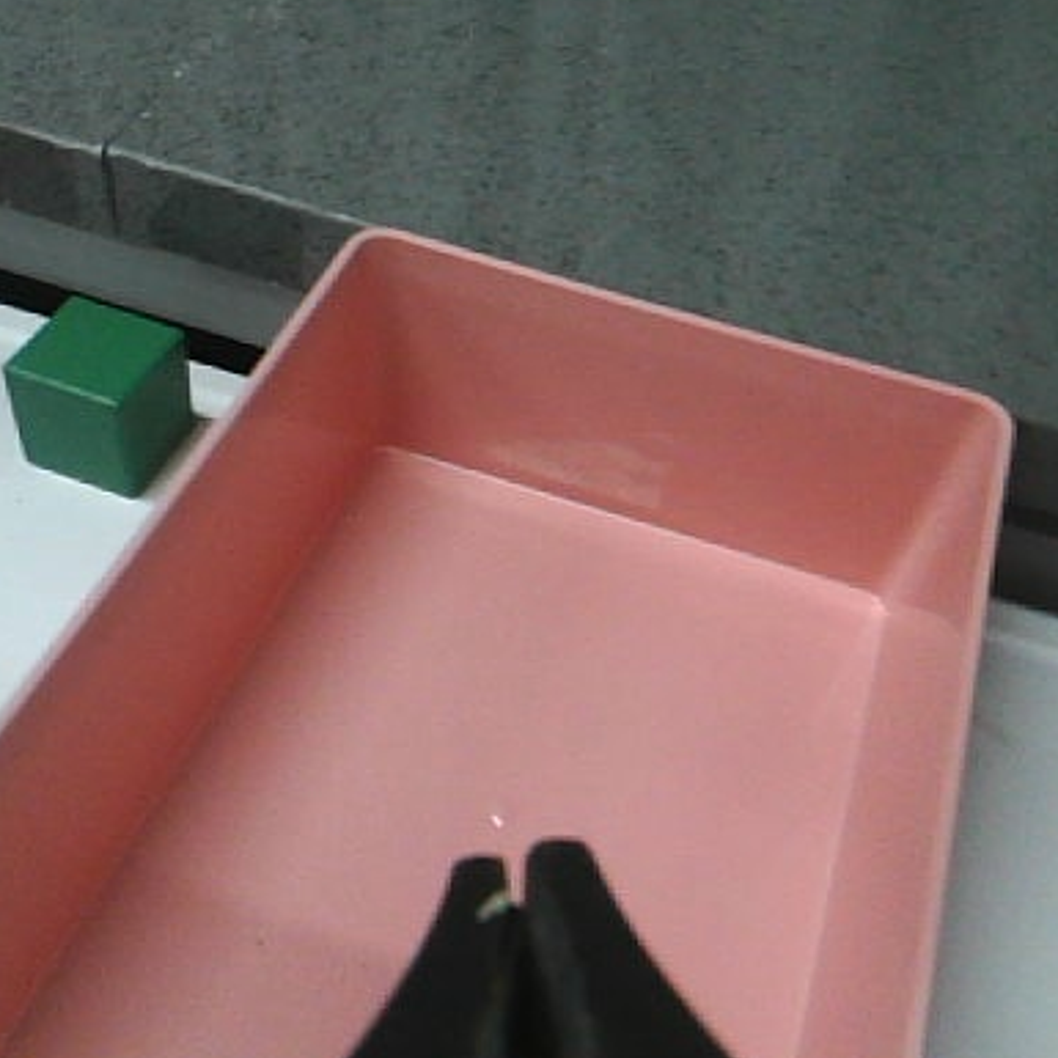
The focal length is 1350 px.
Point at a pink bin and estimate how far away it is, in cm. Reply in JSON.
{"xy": [534, 559], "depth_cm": 52.5}
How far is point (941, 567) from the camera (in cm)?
47.1
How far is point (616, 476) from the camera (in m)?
0.529
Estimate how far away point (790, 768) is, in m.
0.476
